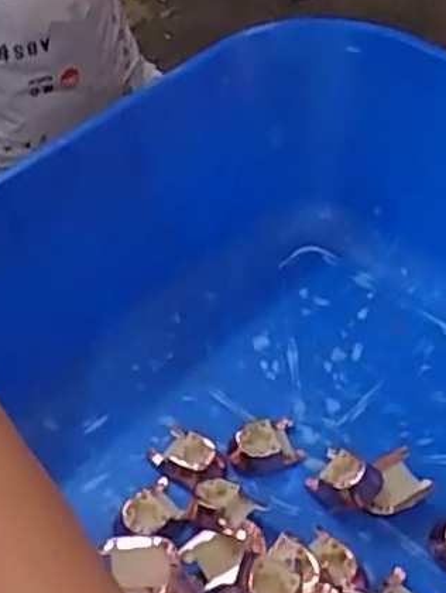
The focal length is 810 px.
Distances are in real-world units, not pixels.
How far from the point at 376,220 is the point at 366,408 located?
20.0cm

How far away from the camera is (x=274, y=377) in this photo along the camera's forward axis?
66.7 centimetres

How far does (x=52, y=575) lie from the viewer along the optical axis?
0.817 ft

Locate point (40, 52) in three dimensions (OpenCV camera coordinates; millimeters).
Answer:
(-288, -383, 1262)

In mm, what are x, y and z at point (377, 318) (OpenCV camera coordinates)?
(134, 19, 703)

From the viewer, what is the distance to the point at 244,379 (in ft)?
2.19

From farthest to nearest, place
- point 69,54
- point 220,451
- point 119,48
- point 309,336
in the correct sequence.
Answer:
point 119,48, point 69,54, point 309,336, point 220,451

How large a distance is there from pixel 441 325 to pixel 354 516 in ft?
0.66

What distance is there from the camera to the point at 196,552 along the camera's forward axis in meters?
0.55

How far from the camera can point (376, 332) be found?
69.2cm

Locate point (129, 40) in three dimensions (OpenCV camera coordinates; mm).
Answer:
(-172, -470, 1478)

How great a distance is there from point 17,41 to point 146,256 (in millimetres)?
654

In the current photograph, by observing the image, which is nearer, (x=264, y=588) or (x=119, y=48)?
(x=264, y=588)

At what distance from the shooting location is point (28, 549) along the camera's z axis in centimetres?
25.3

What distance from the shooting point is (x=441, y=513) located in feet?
1.93

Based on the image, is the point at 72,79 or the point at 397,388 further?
the point at 72,79

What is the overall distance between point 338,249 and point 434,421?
18.8cm

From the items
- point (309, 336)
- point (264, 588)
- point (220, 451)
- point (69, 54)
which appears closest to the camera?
point (264, 588)

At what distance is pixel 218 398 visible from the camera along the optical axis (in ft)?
2.14

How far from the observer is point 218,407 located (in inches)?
25.45

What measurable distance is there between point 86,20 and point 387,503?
99.6 centimetres

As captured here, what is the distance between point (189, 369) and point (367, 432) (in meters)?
0.15

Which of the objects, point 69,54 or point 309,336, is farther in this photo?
point 69,54
